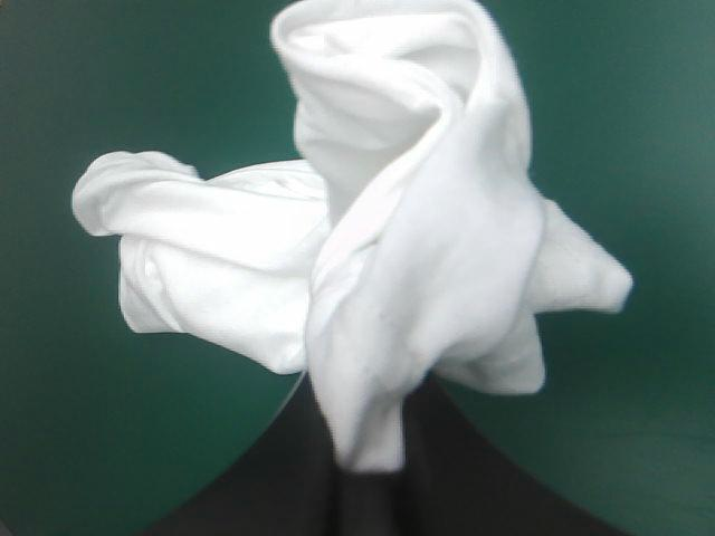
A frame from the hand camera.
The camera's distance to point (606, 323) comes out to 9.2 in.
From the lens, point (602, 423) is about 9.0 in away.
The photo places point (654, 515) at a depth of 8.5 in.
